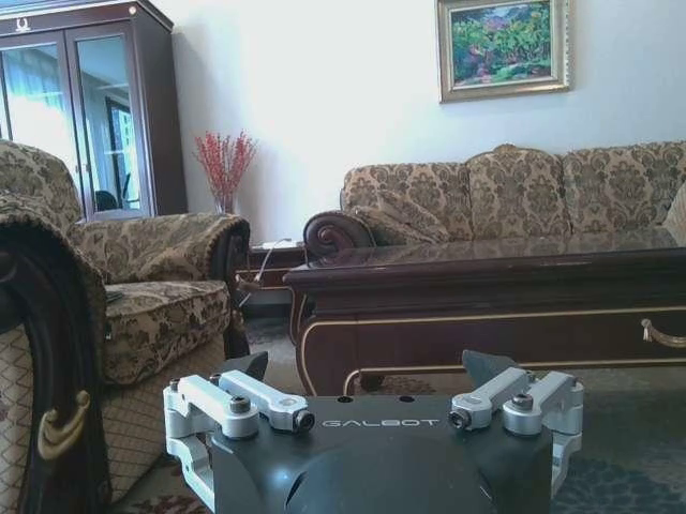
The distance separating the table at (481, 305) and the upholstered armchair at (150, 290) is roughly 0.8 metres.
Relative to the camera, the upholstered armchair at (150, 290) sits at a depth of 1.1 metres.
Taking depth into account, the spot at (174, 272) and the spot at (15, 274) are 0.7 metres apart.
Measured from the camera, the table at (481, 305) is 0.7 metres away.
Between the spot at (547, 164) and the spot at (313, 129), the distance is 1.4 metres.
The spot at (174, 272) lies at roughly 1.3 metres from the camera.
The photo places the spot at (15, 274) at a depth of 0.6 metres.
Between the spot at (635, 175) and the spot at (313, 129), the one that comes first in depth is the spot at (635, 175).
